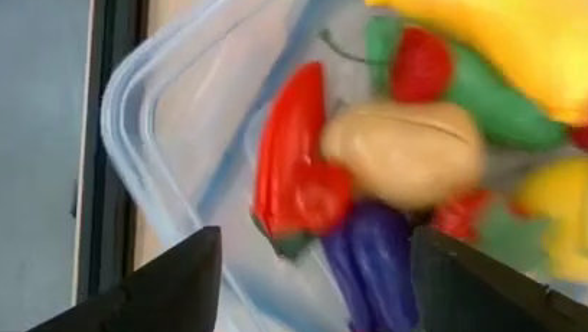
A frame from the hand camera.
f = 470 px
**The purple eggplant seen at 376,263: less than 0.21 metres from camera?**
Yes

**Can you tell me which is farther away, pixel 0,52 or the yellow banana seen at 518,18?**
Pixel 0,52

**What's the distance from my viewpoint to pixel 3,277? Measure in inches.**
About 48.2 inches

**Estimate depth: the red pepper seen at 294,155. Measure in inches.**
About 6.9 inches

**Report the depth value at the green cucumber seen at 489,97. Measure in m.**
About 0.161 metres

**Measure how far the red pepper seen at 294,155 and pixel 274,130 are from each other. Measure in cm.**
About 1.3 centimetres

